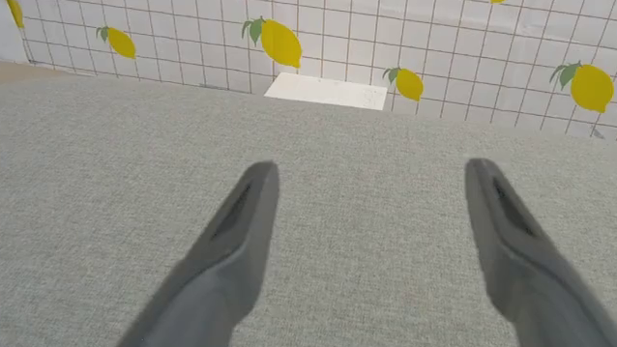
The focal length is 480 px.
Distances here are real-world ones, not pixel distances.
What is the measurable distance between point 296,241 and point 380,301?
5.9 centimetres

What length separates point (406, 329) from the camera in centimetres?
22.1

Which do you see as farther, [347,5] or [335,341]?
[347,5]

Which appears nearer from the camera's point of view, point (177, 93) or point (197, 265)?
point (197, 265)

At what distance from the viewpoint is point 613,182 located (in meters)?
0.321

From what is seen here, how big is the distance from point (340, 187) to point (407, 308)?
0.324ft

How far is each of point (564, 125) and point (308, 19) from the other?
0.532 m

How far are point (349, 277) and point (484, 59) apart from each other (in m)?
0.717

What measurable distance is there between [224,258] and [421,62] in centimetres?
85.1

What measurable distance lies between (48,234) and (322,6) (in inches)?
27.23

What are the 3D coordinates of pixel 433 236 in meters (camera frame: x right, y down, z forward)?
(0.072, 0.036, 0.270)

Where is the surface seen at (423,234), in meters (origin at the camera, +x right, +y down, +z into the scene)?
(0.066, 0.035, 0.271)

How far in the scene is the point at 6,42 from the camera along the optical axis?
1.066 m

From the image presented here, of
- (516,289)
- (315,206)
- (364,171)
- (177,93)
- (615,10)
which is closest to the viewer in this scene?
(516,289)

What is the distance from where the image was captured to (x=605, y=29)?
0.755 m

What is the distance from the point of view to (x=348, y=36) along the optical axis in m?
0.874

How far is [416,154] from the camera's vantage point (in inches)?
13.62

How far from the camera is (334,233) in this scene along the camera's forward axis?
0.271 m

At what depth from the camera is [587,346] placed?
61 millimetres

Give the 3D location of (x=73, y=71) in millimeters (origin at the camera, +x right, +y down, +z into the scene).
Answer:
(-508, -225, 1056)

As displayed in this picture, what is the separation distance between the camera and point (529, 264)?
0.247 feet

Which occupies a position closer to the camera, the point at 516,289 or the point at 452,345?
the point at 516,289

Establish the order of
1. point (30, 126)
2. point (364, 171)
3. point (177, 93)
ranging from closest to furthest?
point (364, 171), point (30, 126), point (177, 93)
